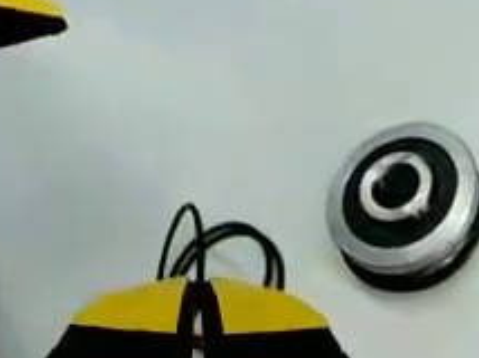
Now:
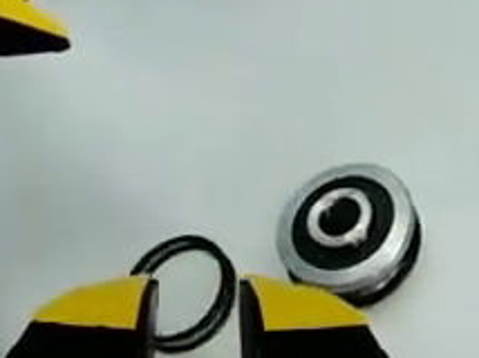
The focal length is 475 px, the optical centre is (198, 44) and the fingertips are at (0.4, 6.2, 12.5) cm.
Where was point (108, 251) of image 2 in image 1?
[142, 245]
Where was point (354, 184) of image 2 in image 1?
[408, 147]
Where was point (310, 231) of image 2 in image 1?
[363, 205]
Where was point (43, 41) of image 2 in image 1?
[38, 24]
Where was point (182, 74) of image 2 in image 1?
[204, 49]
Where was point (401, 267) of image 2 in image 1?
[469, 237]
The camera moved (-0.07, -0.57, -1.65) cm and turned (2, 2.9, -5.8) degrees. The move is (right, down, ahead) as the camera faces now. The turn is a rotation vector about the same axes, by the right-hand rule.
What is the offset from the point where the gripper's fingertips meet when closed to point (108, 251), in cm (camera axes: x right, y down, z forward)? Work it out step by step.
In image 1: (142, 245)
Lens distortion: too large to triangulate
Estimated depth ≈ 19.2 cm
Right of the camera ≈ -3.9 cm
Down from the camera ≈ 9.1 cm
Offset = (right, down, depth) - fingertips = (-3.9, 9.1, 19.2) - (0.4, 6.2, 12.5) = (-4.3, 2.9, 6.7) cm
If I closed now, would that point be between the fingertips? no
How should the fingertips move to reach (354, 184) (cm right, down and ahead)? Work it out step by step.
In image 1: (408, 147)
Lens distortion: too large to triangulate
Estimated depth ≈ 13.5 cm
Right of the camera ≈ 4.8 cm
Down from the camera ≈ 4.3 cm
Offset = (right, down, depth) - fingertips = (4.8, 4.3, 13.5) - (0.4, 6.2, 12.5) = (4.4, -1.9, 1.0) cm
If I closed now, would that point be between the fingertips? no
